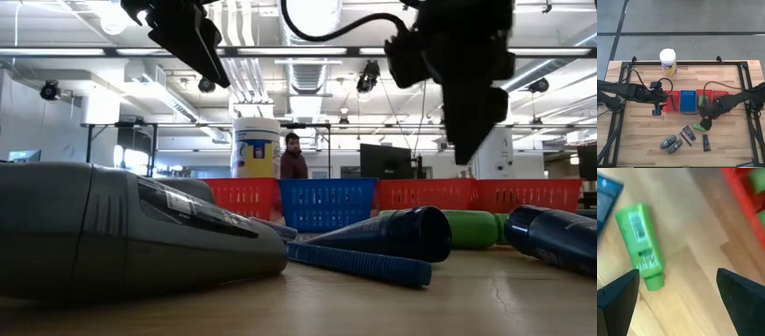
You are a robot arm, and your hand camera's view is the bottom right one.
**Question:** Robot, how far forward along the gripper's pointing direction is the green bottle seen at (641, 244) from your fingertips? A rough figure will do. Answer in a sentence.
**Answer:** Ignoring sideways offset, the green bottle seen at (641, 244) is ahead of the fingertips along the gripper's axis by 6 centimeters.

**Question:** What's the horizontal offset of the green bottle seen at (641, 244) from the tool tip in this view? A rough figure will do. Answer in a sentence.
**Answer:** Measured sideways from the fingers, the position of the green bottle seen at (641, 244) is 4 centimeters to the left.

